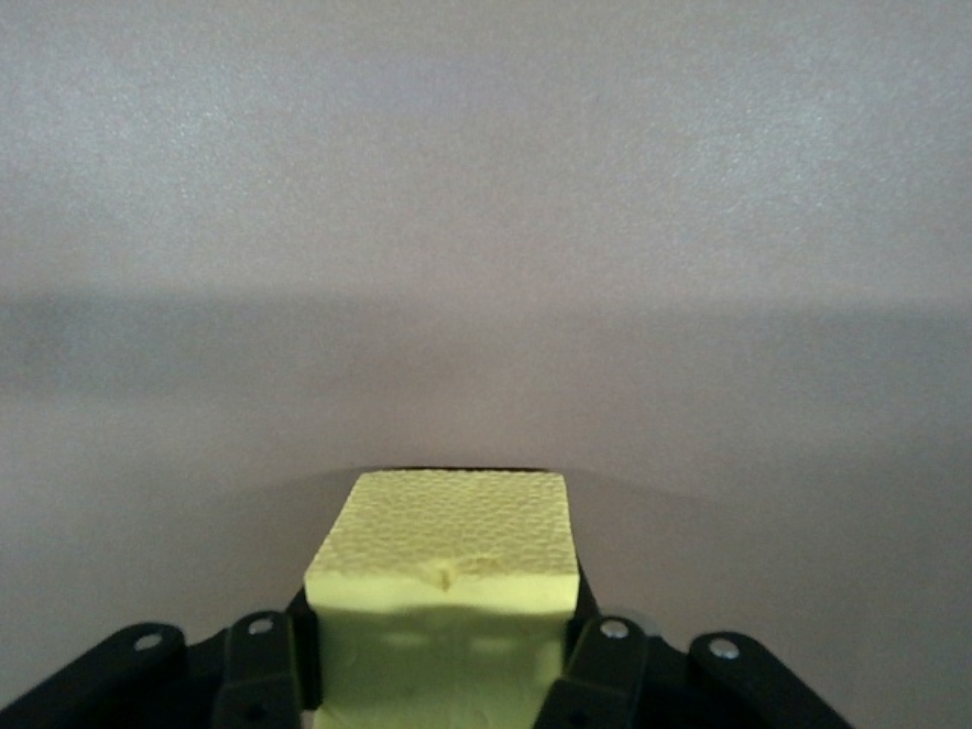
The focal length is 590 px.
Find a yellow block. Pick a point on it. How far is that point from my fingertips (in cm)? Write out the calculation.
Where the fingertips would meet: at (453, 593), depth ≈ 16.4 cm
Yellow block: at (441, 580), depth ≈ 12.1 cm
Forward = object depth − fingertip depth = 12.1 − 16.4 = -4.3 cm
Right of the fingertips ≈ 0.0 cm
Down from the fingertips ≈ -1.9 cm
Distance = √(forward² + right² + down²) = √((-4.3)² + 0.0² + (-1.9)²) = 4.7 cm
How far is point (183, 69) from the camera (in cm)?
15.6
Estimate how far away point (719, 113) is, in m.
0.155
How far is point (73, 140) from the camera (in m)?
0.160
